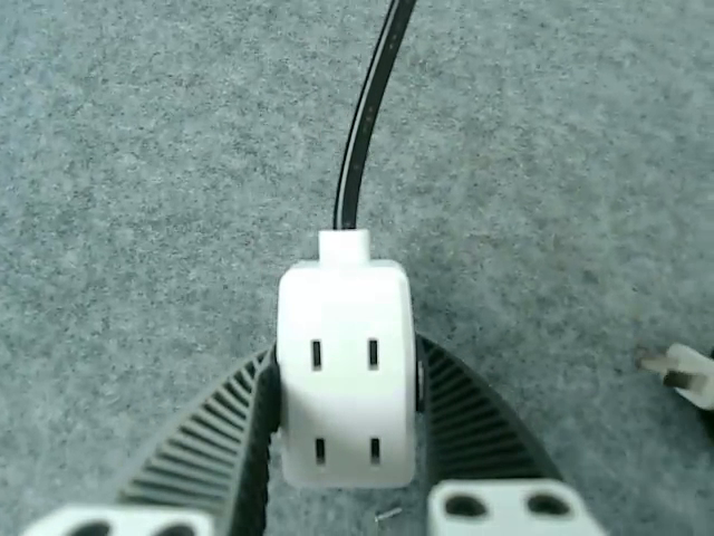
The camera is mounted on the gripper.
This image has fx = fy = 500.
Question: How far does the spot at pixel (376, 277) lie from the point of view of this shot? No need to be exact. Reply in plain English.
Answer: Roughly 11 centimetres.

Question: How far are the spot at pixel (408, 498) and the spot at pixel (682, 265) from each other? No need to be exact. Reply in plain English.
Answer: roughly 14 centimetres

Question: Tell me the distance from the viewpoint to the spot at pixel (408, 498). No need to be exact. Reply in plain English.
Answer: I'd say 16 centimetres.

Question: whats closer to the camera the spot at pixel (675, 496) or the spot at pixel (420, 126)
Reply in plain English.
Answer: Looks like the spot at pixel (675, 496).

